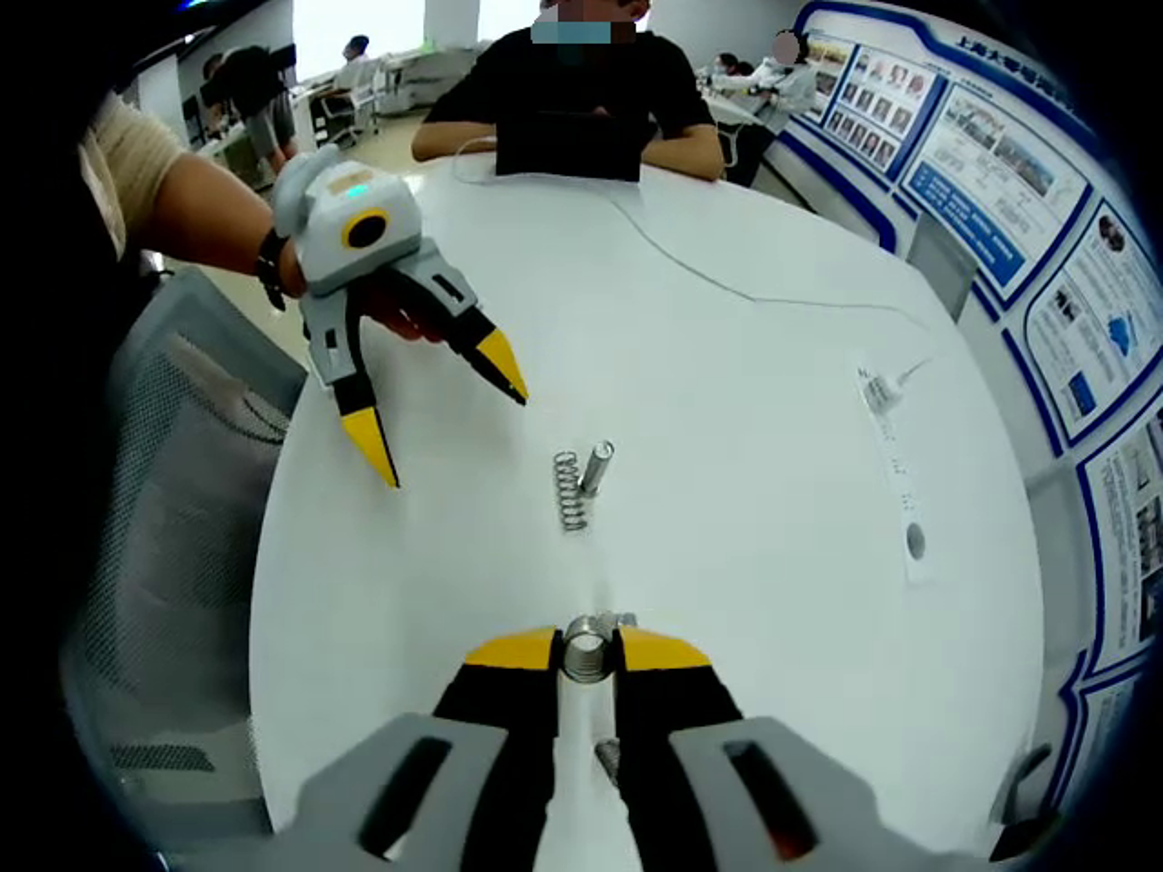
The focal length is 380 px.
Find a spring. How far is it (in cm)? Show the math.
Location: (571, 507)
Endpoints: (563, 452), (575, 531)
Size in pixels = sqrt((575 - 563)^2 + (531 - 452)^2) = 80 px
Physical size ≈ 5.5 cm
Depth = focal length * physical size / size in pixels = 380 * 5.5 / 80 = 26.1 cm
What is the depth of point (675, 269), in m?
0.392
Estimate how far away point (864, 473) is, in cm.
30.8
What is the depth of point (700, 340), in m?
0.343
